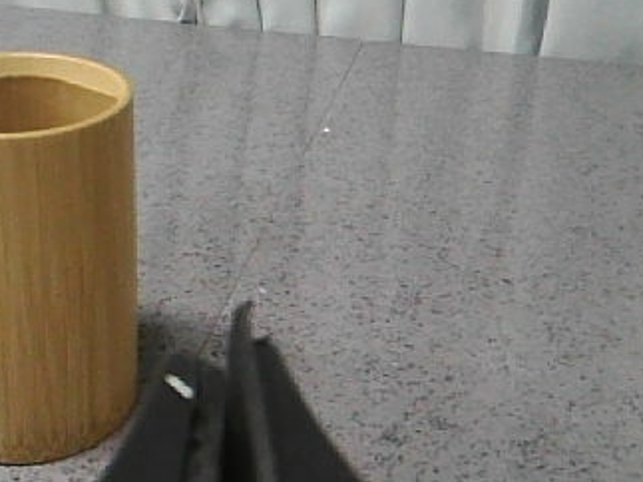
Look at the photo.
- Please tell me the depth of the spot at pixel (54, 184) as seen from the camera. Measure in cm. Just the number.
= 30.5
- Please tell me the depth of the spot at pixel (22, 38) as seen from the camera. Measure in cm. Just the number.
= 77.7
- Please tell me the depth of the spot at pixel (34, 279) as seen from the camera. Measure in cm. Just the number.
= 31.8
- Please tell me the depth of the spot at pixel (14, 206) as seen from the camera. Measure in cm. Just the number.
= 30.3
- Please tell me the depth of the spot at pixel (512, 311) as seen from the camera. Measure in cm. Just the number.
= 46.6
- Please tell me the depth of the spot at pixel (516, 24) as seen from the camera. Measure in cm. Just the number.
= 79.5
